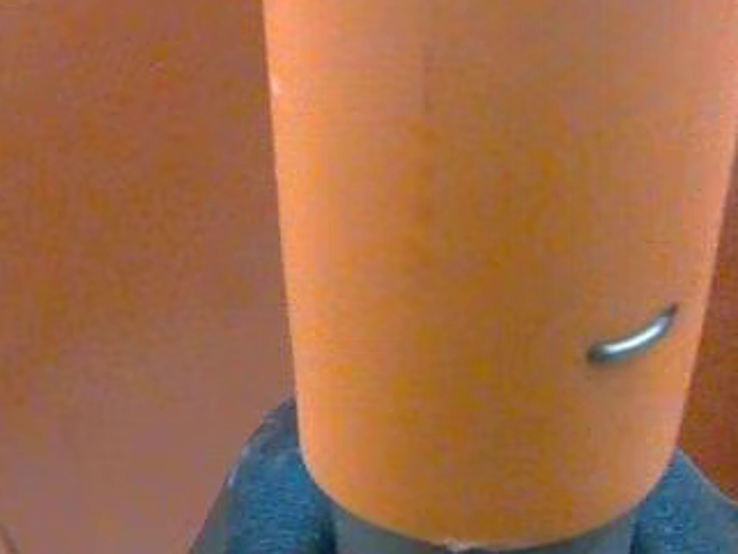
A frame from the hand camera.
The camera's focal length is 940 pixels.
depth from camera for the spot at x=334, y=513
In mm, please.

Roughly 62 millimetres from the viewpoint.

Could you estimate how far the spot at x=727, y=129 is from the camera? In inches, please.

That's 2.3 inches.

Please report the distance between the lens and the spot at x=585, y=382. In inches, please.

Somewhere near 2.1 inches.

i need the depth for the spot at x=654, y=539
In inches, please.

Depth: 2.6 inches.

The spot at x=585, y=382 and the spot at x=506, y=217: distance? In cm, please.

I get 1.1 centimetres.

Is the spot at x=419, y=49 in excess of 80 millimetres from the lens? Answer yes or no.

No.

